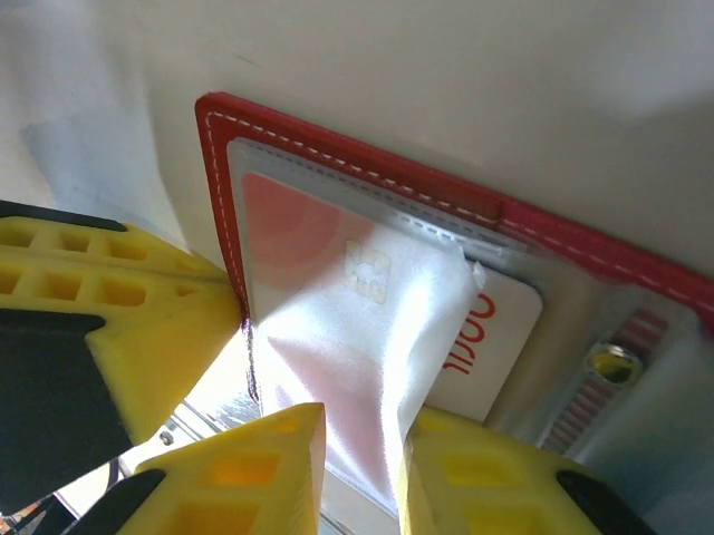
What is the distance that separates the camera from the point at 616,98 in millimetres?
45

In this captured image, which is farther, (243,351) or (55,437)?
(243,351)

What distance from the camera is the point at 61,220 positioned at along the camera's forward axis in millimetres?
115

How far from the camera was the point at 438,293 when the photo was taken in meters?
0.07

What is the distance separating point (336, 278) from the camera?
0.08 meters

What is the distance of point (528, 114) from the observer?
0.05 m

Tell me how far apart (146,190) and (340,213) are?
75mm

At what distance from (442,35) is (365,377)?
6.5cm

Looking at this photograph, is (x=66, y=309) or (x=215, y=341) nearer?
(x=66, y=309)

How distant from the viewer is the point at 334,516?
0.563 feet

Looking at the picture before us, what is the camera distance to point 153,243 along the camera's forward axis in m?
0.12

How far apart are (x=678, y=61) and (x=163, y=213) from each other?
117 mm

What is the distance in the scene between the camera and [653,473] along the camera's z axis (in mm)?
63

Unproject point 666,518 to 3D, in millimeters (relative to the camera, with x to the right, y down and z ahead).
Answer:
(47, 38, 66)

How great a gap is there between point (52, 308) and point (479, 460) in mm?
85

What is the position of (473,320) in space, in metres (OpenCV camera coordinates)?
(0.018, 0.008, 0.067)

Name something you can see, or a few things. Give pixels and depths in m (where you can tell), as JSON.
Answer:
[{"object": "holder", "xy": [335, 151], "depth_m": 0.069}, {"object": "chip", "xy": [366, 271], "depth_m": 0.075}, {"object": "raised clear sleeve", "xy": [368, 368]}]

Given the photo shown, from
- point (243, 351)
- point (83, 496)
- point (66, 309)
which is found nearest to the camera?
point (66, 309)
